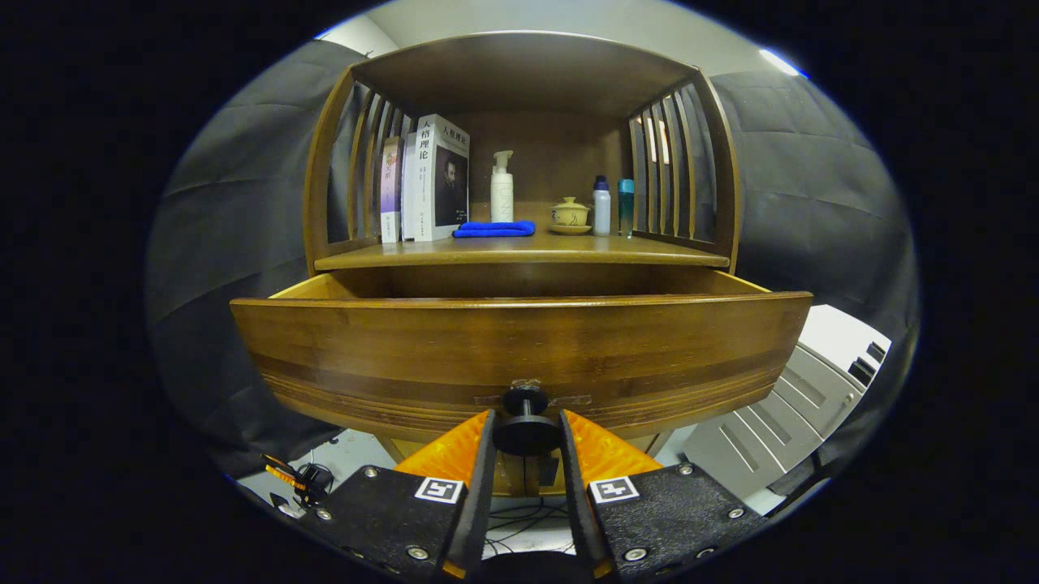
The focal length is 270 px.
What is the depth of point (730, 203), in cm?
23.5
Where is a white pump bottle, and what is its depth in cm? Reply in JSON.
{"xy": [499, 177], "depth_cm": 44.8}
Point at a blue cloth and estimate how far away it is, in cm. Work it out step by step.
Location: (521, 228)
Edge pixels: (457, 229), (535, 228)
Size in the image = √((535 - 457)² + (229 - 228)²) = 78 px
Physical size ≈ 13.4 cm
Depth = focal length × physical size / size in the image = 270 × 13.4 / 78 = 46.4 cm
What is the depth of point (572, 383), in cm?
14.8
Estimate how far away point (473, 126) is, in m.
0.484
